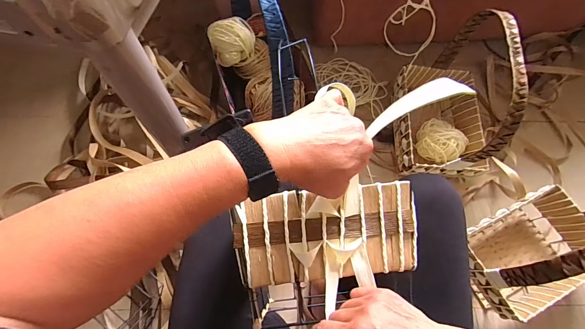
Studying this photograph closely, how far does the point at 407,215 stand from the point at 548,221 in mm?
908

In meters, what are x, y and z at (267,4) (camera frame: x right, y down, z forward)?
(-0.053, -0.334, 0.654)

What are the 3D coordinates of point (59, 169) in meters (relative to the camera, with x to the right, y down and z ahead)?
(-0.666, 0.016, 0.880)

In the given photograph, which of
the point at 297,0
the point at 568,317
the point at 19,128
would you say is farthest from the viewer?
the point at 297,0

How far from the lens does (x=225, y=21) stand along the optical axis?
993 millimetres

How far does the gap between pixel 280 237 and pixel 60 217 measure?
21.5cm

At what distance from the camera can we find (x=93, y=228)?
190 mm

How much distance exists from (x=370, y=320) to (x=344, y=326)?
0.025 m

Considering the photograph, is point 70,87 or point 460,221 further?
point 70,87

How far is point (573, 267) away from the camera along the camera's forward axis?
56.6cm

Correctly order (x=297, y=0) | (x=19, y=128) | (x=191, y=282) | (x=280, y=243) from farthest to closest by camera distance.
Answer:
(x=297, y=0) → (x=19, y=128) → (x=191, y=282) → (x=280, y=243)

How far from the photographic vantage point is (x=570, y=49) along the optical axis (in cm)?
129.9

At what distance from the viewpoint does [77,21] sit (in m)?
0.324

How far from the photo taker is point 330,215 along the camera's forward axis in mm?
354

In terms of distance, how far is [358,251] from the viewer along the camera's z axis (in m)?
0.355

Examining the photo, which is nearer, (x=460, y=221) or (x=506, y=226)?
(x=460, y=221)

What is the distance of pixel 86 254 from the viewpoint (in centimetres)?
18.8

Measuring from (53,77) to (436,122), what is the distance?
4.391ft

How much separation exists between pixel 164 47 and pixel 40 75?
1.434 ft

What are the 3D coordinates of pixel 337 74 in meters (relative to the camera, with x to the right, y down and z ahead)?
(0.167, -0.333, 1.150)

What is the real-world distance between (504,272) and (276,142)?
72.1 centimetres

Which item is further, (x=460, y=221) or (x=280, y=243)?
(x=460, y=221)

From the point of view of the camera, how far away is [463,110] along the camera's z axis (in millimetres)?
1020
